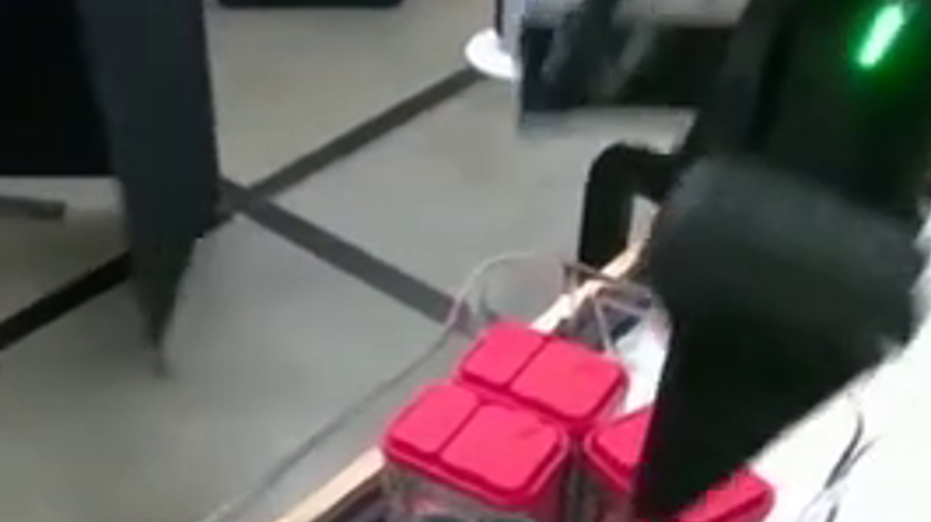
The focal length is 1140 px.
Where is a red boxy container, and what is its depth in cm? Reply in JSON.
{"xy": [477, 453], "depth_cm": 43.4}
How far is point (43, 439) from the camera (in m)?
1.866
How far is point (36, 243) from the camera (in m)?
2.319
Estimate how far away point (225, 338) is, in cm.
206.1
